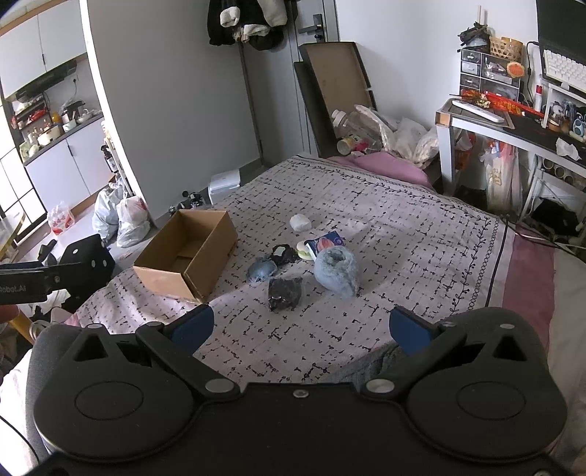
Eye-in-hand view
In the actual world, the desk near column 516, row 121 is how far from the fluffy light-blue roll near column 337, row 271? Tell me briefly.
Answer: It comes to 0.672 m.
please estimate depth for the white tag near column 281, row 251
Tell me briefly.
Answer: Its depth is about 0.576 m.
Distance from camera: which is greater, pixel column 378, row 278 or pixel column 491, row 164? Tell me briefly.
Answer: Pixel column 491, row 164 is the farther one.
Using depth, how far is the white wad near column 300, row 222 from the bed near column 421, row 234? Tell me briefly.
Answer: Around 0.280 m, point to point.
